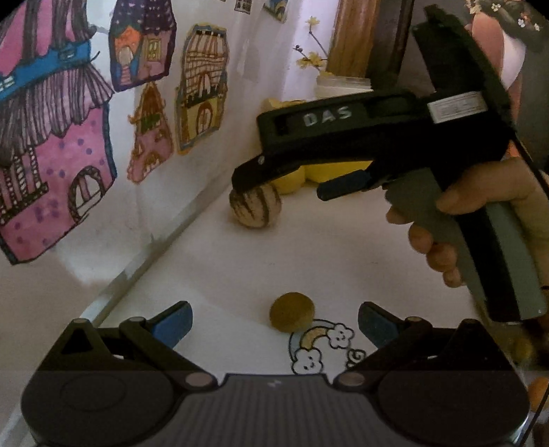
- Depth to the point at [317, 35], please. Use centimetres. Write numbers in words.
- thirty-eight centimetres
- What's the distance from my viewpoint to the rainbow sticker at [322, 344] (centimetres)? Write numbers in words.
- sixteen centimetres
- So how far away from us is the white table at [308, 257] in this picture (centimetres)? Write numbers in words.
- twenty-four centimetres
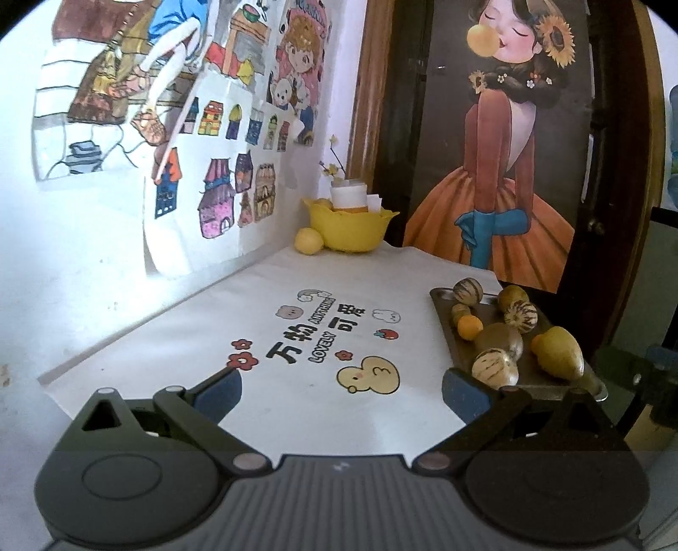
- Depth to the white printed cloth at [381, 271], please. Use centimetres. Write numbers in words.
- sixty-one centimetres
- What's the distance from my viewpoint to the lemon at [309, 241] (centimetres)? Write numbers in words.
- sixty-three centimetres
- So how far away from us is the yellow bowl at [347, 228] in this picture (centimetres)? Write numbers in words.
- sixty-four centimetres
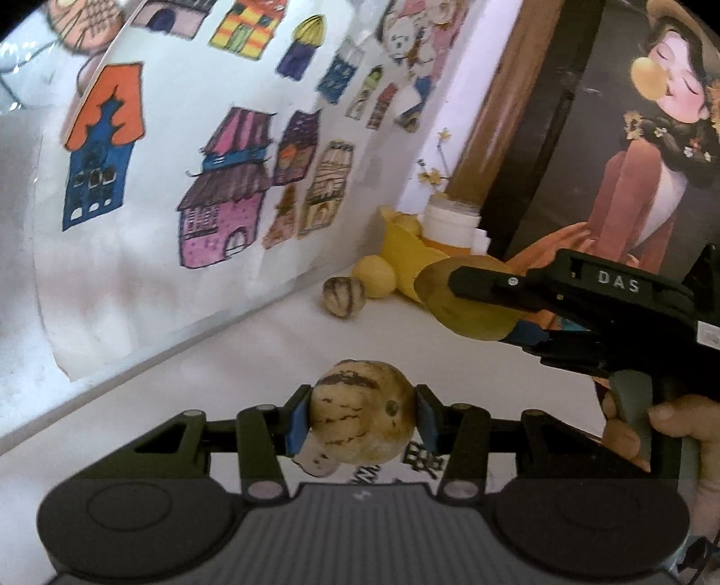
- Depth to the point at [522, 357], please. Use centimetres. Write numbers in words.
- forty-eight centimetres
- What's the distance from my viewpoint to the dark poster at [630, 158] (centimetres)? Write numbers in words.
- fifty-five centimetres
- So how far away from us is the yellow bowl at [405, 252] in this picture (centimetres)? Write numbers in words.
- forty-five centimetres
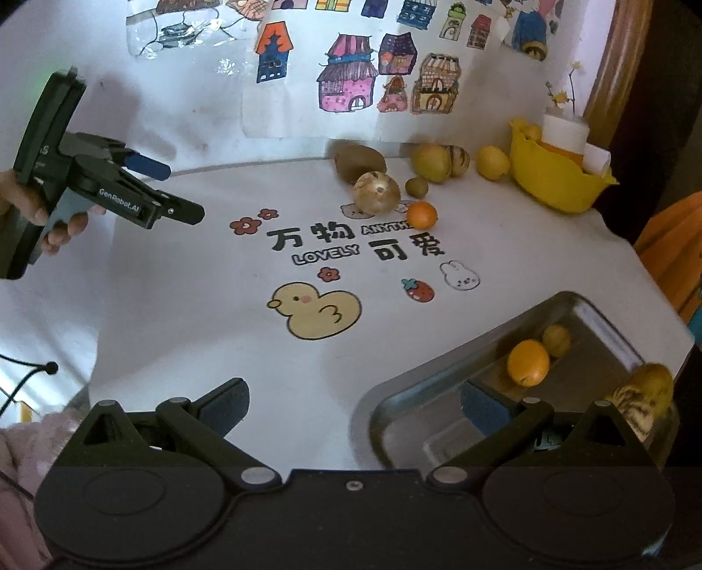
- Depth to the point at [371, 152], please. Use centimetres. Write numbers in words.
- thirty-seven centimetres
- What's the distance from my viewpoint to the striped pale melon at [376, 193] (centimetres)? Write numbers in words.
- thirty-three centimetres
- So how far away from us is the yellow fruit at [556, 340] in this picture (centimetres)? Write numbers in words.
- twenty-four centimetres
